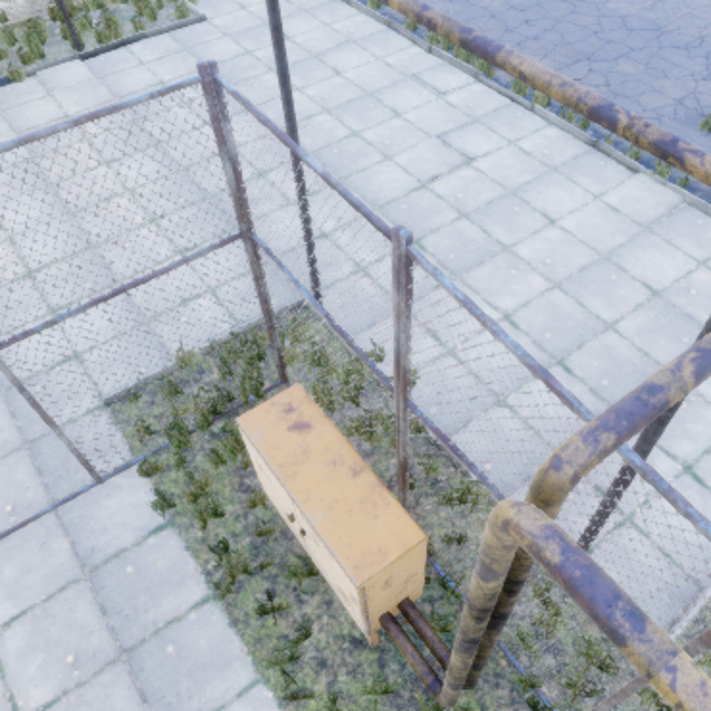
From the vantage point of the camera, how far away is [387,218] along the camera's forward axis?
392 inches

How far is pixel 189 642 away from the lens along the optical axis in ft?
19.7

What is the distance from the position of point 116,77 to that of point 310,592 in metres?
11.7

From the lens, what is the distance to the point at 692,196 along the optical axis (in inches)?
380

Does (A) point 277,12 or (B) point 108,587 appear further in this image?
(B) point 108,587

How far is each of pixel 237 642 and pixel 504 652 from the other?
8.53ft

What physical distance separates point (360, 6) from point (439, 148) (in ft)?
19.3

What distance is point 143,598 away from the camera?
249 inches

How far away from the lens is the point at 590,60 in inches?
505

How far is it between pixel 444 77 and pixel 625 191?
466cm

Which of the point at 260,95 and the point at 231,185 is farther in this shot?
the point at 260,95

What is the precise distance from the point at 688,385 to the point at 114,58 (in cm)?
1479

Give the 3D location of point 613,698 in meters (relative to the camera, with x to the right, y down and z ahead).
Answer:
(1.83, 2.42, 4.12)

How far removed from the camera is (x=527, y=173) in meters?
10.5

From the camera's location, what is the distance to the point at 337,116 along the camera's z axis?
1195 cm

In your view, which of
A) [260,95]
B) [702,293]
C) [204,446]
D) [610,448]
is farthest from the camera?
[260,95]

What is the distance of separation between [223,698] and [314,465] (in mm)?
2639

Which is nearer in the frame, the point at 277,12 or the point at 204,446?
the point at 277,12

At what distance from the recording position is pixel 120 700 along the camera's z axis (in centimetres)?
571

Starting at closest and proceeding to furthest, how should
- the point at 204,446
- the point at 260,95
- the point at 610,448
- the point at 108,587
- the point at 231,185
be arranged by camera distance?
the point at 610,448 < the point at 231,185 < the point at 108,587 < the point at 204,446 < the point at 260,95

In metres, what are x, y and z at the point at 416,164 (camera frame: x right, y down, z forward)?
(1.09, -3.27, 10.81)

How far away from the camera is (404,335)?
13.5 feet

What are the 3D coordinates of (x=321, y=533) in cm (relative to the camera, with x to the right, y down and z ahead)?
(-23, 132, 447)
